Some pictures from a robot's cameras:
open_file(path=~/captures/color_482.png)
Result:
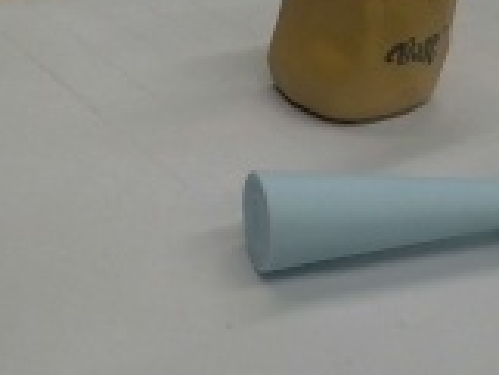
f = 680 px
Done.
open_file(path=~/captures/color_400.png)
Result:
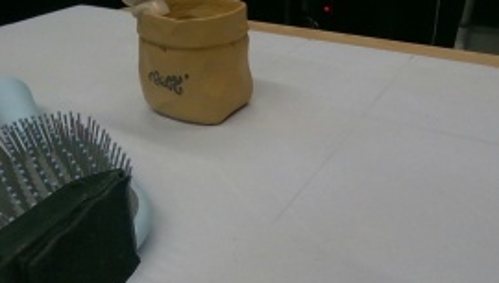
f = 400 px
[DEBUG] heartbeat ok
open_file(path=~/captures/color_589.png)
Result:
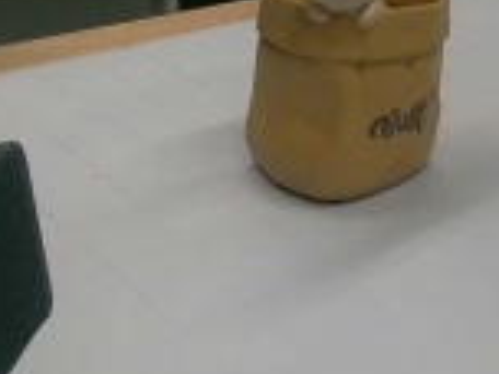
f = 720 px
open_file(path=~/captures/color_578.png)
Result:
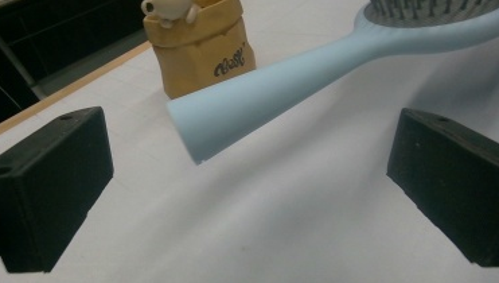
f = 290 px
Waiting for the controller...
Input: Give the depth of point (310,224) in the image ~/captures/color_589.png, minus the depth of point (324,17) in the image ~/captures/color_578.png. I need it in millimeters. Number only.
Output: -62
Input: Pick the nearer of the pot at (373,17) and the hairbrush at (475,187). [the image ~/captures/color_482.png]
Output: hairbrush
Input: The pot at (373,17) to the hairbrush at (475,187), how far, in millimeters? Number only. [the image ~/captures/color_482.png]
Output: 91
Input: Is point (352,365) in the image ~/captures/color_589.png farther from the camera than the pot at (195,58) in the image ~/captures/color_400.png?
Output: No
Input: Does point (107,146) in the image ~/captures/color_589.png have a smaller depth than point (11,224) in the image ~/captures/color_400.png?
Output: No
